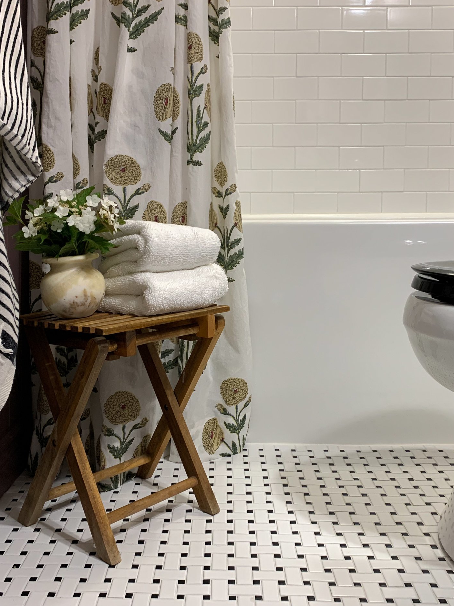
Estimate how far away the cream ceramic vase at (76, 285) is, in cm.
109.5
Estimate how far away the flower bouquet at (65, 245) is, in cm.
109.2
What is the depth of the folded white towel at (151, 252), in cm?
117.1
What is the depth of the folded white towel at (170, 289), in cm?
117.4
